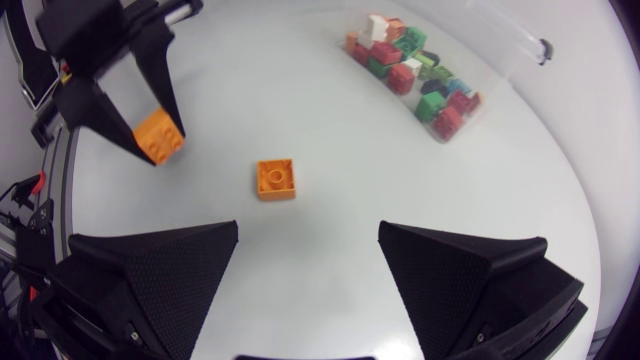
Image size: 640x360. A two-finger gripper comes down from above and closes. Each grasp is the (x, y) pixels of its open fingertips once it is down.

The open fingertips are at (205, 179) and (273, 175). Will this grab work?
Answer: No

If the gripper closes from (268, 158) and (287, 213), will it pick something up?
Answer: Yes

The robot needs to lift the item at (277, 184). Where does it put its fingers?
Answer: [[249, 186], [306, 181]]

